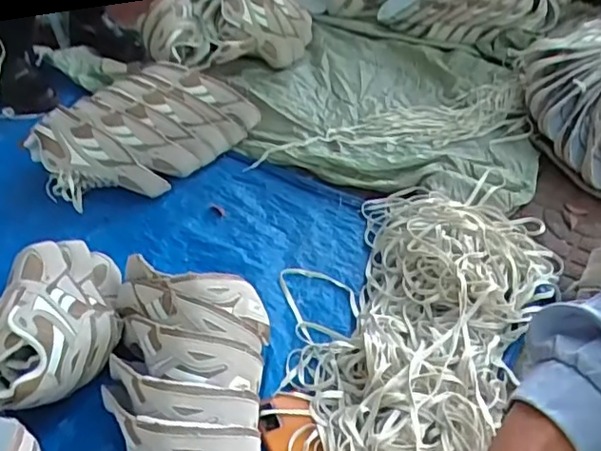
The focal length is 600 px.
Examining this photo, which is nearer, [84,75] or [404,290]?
[404,290]

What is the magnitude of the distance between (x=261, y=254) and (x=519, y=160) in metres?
0.60

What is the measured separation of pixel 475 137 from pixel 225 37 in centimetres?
61.4

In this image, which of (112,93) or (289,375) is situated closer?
(289,375)

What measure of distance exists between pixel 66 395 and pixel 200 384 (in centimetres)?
20.4

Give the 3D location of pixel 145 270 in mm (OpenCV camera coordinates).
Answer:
(-215, 63, 827)

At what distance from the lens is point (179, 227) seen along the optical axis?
107.8cm

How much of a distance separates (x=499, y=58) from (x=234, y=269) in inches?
40.55

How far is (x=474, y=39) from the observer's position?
1645 millimetres

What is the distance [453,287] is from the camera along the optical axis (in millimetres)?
897

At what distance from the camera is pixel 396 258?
0.97 metres

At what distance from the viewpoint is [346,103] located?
139.7 centimetres

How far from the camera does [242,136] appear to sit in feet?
4.02

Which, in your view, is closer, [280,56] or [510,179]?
[510,179]

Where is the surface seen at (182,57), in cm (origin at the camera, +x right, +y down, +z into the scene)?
(-28.9, -41.0, 146.0)

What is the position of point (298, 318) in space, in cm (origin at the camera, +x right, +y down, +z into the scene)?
(-0.4, 14.5, 93.3)

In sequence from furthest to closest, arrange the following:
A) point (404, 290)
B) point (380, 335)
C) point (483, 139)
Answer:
1. point (483, 139)
2. point (404, 290)
3. point (380, 335)

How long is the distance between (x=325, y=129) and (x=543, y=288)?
57.2 centimetres

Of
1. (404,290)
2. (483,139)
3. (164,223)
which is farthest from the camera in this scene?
(483,139)

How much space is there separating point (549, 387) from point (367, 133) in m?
1.04

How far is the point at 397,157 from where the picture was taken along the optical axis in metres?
1.24

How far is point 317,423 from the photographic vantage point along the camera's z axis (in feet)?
2.53

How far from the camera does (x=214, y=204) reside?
44.37 inches
